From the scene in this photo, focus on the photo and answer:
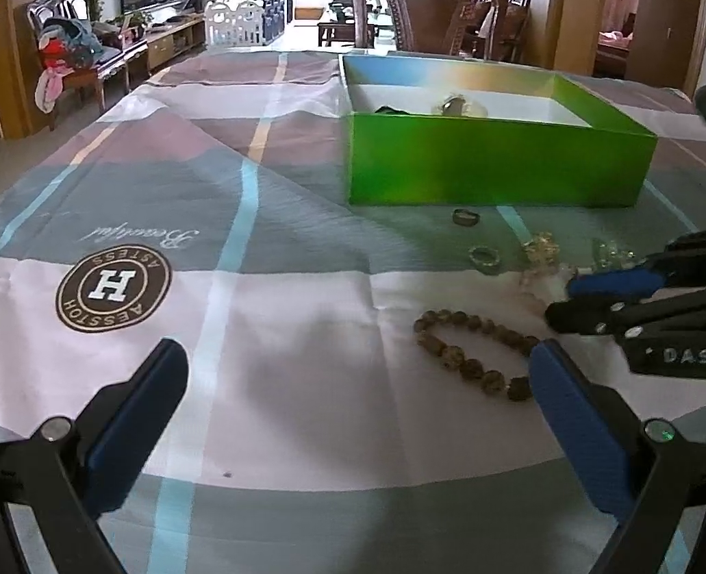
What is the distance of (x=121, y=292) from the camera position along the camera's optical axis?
0.757 feet

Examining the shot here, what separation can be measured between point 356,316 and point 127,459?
0.16 meters

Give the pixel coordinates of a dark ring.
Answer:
[464, 217]

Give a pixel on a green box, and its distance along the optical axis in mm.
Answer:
[500,161], 289 mm

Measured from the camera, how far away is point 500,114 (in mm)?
454

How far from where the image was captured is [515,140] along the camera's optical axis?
0.909 feet

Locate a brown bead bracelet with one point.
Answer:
(473, 367)

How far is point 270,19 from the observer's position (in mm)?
4192

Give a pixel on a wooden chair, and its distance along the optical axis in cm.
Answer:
(429, 7), 95.3 cm

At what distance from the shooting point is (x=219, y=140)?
1.299 ft

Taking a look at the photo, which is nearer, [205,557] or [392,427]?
[205,557]

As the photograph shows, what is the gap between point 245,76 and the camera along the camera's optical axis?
22.80 inches

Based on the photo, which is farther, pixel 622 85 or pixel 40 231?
pixel 622 85

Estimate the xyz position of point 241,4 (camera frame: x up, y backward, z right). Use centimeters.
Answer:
(323.8, -397.9, -133.7)

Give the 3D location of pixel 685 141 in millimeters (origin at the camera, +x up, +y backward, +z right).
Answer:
(215, -506, 555)

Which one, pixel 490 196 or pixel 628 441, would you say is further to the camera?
pixel 490 196

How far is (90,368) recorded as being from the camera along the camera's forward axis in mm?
187

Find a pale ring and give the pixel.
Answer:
(485, 258)

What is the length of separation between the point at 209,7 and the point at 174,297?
5.15m

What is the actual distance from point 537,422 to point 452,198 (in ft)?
0.61

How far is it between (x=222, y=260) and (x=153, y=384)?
0.18 meters

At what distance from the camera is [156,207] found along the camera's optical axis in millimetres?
299
